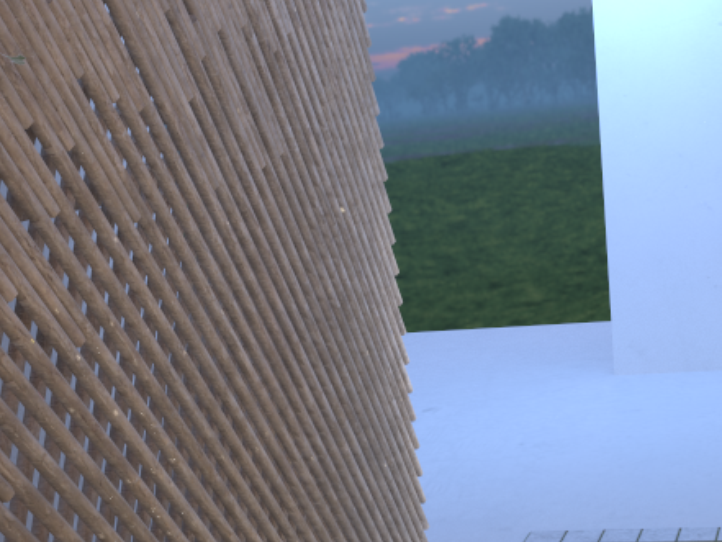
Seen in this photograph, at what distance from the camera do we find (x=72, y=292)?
272cm

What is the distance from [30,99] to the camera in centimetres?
251

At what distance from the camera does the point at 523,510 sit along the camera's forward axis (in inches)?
256

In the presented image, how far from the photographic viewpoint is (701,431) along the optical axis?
25.3ft

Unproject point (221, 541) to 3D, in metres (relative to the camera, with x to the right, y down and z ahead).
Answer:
(-0.35, 0.64, 3.33)

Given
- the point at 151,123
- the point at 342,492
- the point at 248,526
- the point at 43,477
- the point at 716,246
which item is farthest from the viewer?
the point at 716,246

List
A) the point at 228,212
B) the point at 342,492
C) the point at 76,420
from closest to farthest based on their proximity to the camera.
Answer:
the point at 76,420 → the point at 228,212 → the point at 342,492

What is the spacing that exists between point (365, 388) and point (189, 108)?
5.52ft

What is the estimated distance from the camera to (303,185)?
4.26m

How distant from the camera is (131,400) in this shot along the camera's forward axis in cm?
274

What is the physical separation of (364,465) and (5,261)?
2.38 metres

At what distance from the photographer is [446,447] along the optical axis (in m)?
8.03

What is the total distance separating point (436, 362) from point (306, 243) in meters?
6.92

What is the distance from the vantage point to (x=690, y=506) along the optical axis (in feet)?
20.4

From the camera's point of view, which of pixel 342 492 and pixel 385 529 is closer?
pixel 342 492

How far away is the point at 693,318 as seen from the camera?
9.47 meters

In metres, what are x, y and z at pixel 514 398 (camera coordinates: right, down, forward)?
(1.03, 0.83, 9.26)

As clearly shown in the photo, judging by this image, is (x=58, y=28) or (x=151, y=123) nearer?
(x=58, y=28)

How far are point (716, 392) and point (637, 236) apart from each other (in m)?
1.31

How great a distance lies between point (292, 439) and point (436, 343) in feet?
26.7

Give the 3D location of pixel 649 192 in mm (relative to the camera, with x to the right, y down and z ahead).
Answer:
(1936, -514, 9486)

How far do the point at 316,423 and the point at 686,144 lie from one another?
19.4 feet
